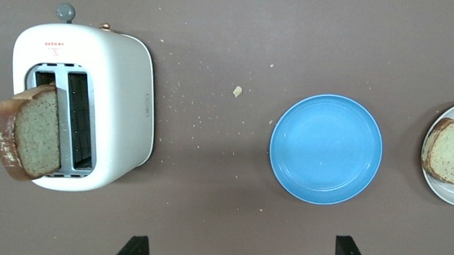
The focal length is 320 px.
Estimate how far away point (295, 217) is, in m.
0.597
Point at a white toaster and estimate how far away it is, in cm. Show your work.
Pixel: (99, 67)
Opposite edges: (81, 25), (87, 190)
Apparent size = √((87 - 81)² + (190 - 25)²) = 165 px
Actual size ≈ 21.5 cm
Depth = focal length · actual size / apparent size = 320 · 21.5 / 165 = 41.7 cm
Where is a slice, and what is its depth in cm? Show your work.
Pixel: (29, 132)
Opposite edges: (27, 90), (31, 179)
Apparent size = √((31 - 27)² + (179 - 90)²) = 89 px
Actual size ≈ 10.5 cm
Depth = focal length · actual size / apparent size = 320 · 10.5 / 89 = 37.8 cm
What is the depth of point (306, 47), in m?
0.552
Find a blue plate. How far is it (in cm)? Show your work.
Pixel: (327, 139)
Opposite edges: (270, 149), (381, 149)
Apparent size = 381 - 270 = 111 px
Actual size ≈ 19.6 cm
Depth = focal length · actual size / apparent size = 320 · 19.6 / 111 = 56.5 cm
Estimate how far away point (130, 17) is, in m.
0.543
